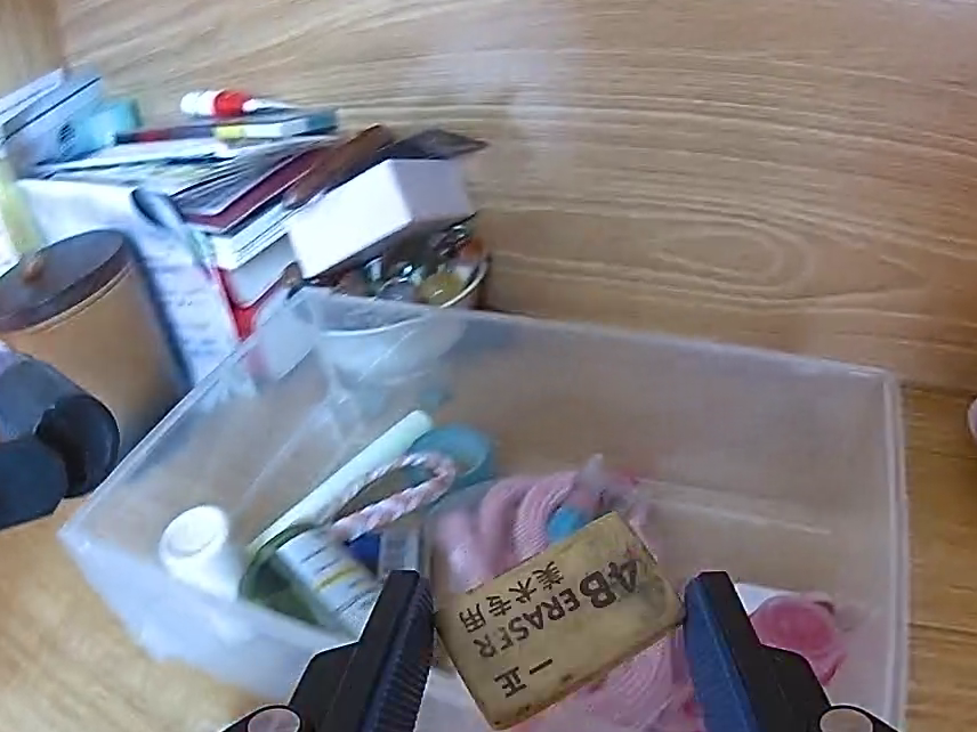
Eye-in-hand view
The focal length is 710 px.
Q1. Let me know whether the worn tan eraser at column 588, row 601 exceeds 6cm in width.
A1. No.

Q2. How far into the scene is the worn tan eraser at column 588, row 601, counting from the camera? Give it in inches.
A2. 4.7in.

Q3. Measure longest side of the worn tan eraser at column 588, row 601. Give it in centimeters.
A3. 4.0cm.

